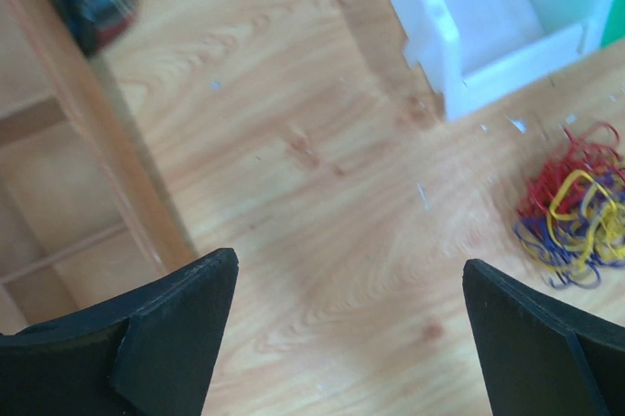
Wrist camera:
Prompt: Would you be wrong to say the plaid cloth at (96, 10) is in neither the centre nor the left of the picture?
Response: Yes

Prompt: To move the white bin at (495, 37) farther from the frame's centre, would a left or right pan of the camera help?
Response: Left

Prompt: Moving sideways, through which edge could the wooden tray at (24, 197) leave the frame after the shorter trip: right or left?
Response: Left

